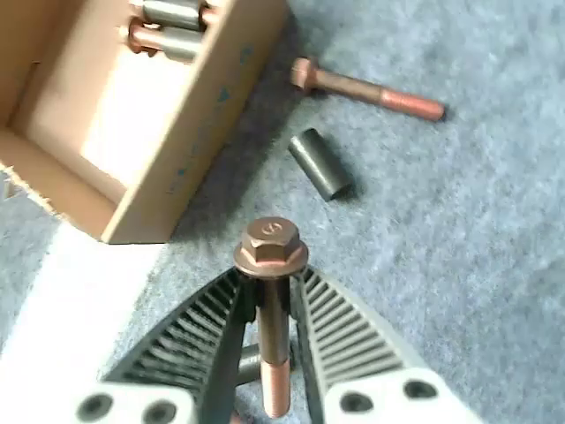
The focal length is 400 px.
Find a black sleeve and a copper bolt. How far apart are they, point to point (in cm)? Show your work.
Black sleeve: at (320, 163), depth ≈ 19.9 cm
Copper bolt: at (271, 251), depth ≈ 11.0 cm
Offset in the image plane ≈ 4.2 cm
Depth offset = 19.9 - 11.0 = 8.9 cm
Total distance = √(offset in the image plane² + depth offset²) = √(4.2² + 8.9²) = 9.8 cm
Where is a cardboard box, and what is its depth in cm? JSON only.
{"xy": [203, 132], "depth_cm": 20.7}
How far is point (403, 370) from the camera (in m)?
0.080
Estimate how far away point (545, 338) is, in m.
0.178
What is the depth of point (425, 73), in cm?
19.9
